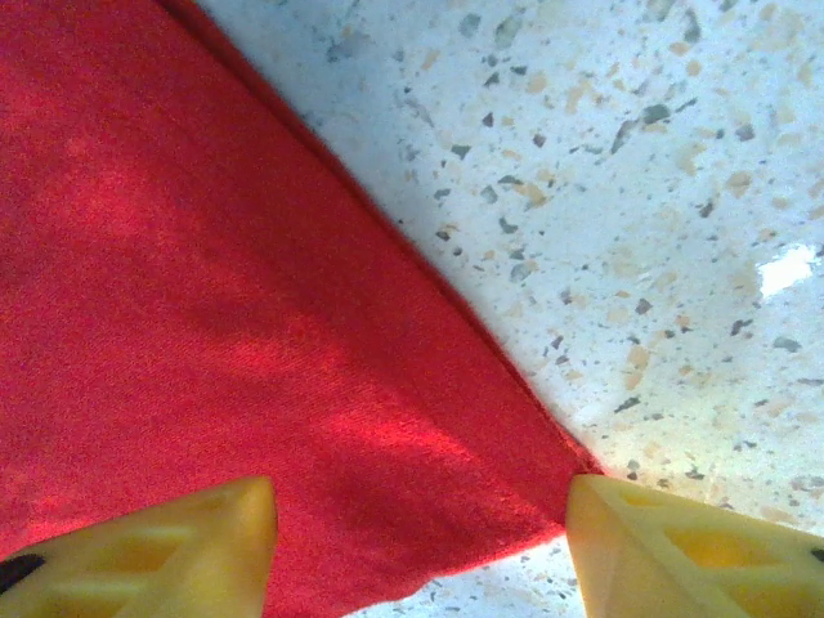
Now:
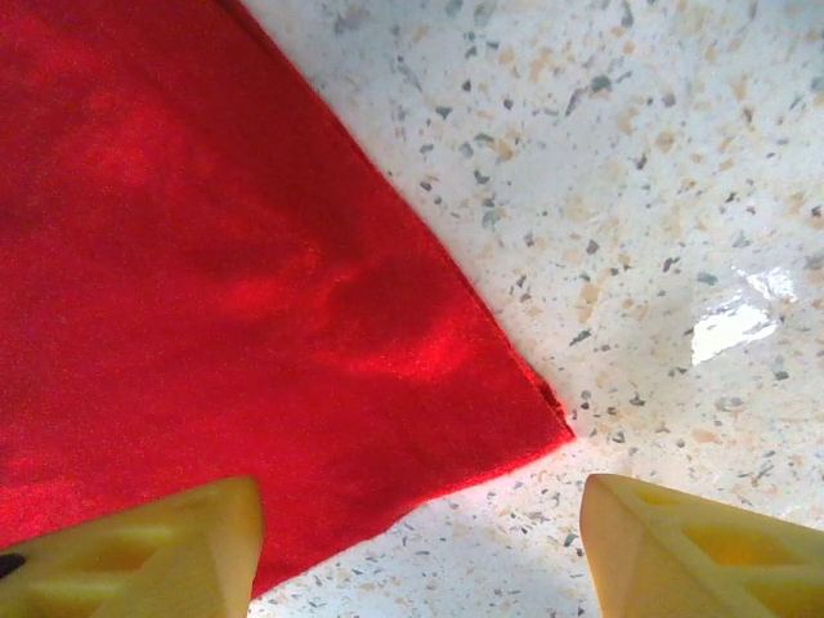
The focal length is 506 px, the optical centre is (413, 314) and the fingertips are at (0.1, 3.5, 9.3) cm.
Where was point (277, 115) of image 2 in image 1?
[269, 159]
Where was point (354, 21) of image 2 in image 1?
[351, 46]
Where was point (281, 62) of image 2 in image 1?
[270, 100]
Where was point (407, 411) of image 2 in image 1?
[430, 477]
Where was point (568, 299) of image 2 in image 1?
[613, 363]
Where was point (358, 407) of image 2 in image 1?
[376, 471]
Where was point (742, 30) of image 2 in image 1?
out of view
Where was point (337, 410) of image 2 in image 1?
[354, 473]
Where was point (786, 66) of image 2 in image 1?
out of view
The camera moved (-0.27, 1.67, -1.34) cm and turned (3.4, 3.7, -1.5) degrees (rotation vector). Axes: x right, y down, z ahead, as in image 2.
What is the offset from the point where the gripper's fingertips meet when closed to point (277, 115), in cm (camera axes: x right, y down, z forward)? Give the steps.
Match in image 1: (269, 159)
Lens distortion: small
Corrected for the turn = (269, 159) rotated by (-3.4, -3.7, 1.5) degrees = (239, 184)
Shift in y = 184 - 115 = 69 px
Pixels from centre = 184 - 314 = -130 px
Depth = (focal length × move down - pixels from centre × move ahead) / shift = (506 × 1.67 - (-130) × (-1.34)) / 69 = (845.02 - 174.2) / 69 = 670.82 / 69 = 9.7 cm
Right of the camera = (x - centre x) × depth / focal length = (277 - 413) × 9.7 / 506 = -2.6 cm
Down from the camera = (y - centre y) × depth / focal length = (115 - 314) × 9.7 / 506 = -3.8 cm
From the fingertips = (right, down, depth) - fingertips = (-2.6, -3.8, 9.7) - (0.1, 3.5, 9.3) = (-2.7, -7.3, 0.4) cm
Would closing now pinch that exact spot? no
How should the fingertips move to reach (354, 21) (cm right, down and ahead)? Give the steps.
Match in image 1: (351, 46)
Lens distortion: small
Corrected for the turn = (351, 46) rotated by (-3.4, -3.7, 1.5) degrees = (326, 79)
Shift in y = 79 - 21 = 58 px
Pixels from centre = 79 - 314 = -235 px
Depth = (focal length × move down - pixels from centre × move ahead) / shift = (506 × 1.67 - (-235) × (-1.34)) / 58 = (845.02 - 314.9) / 58 = 530.12 / 58 = 9.1 cm
Right of the camera = (x - centre x) × depth / focal length = (354 - 413) × 9.1 / 506 = -1.1 cm
Down from the camera = (y - centre y) × depth / focal length = (21 - 314) × 9.1 / 506 = -5.3 cm
From the fingertips = (right, down, depth) - fingertips = (-1.1, -5.3, 9.1) - (0.1, 3.5, 9.3) = (-1.2, -8.8, -0.2) cm
Would closing now pinch that exact spot? no
